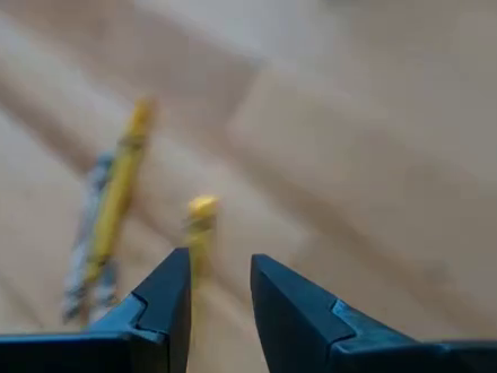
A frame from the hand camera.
In the gripper's forward direction, the gap from the tips to the short yellow crayon at (200, 226) measures 5.0 centimeters.
In the left-right direction, the short yellow crayon at (200, 226) is displaced from the claw by 0.8 centimeters to the left.
